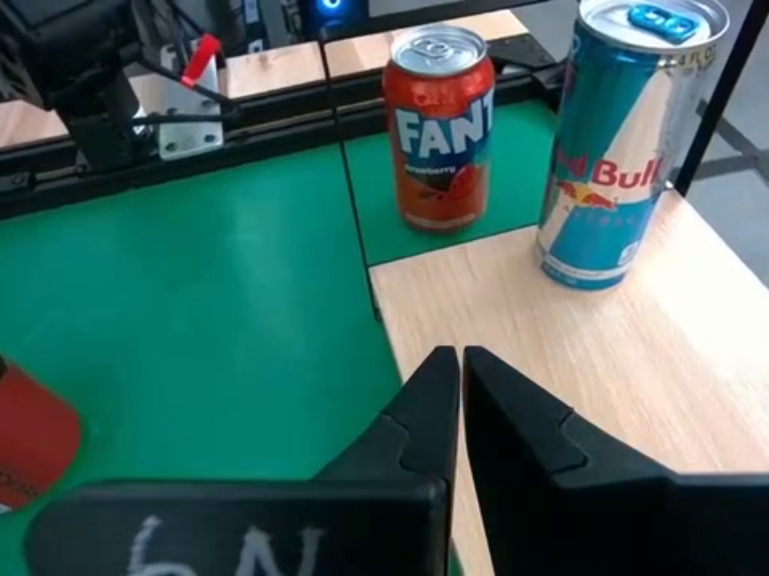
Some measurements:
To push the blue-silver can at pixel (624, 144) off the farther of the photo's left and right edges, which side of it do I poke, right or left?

right

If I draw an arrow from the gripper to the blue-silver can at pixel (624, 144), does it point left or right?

right

